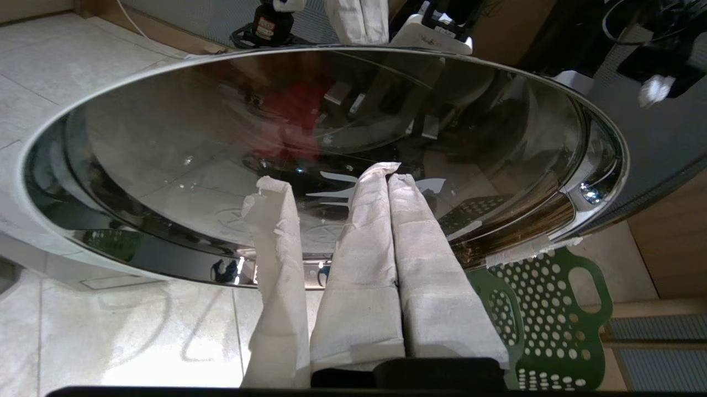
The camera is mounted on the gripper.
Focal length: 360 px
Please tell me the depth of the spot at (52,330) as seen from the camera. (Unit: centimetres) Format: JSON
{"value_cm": 68.0}
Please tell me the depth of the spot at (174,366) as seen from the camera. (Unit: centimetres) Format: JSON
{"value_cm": 73.1}
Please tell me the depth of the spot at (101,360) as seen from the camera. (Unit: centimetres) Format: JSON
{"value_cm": 69.0}
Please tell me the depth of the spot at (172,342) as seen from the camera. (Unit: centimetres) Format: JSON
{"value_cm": 74.4}
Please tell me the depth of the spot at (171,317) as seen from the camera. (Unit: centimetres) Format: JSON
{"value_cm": 76.1}
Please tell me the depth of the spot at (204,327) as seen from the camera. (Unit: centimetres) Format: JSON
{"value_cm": 77.9}
